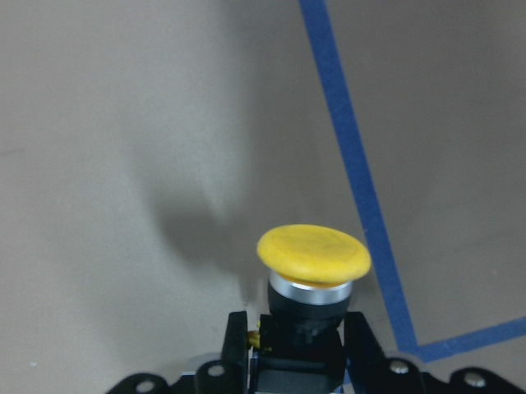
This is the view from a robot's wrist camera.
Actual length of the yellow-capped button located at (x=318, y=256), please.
Somewhere around 40 mm.
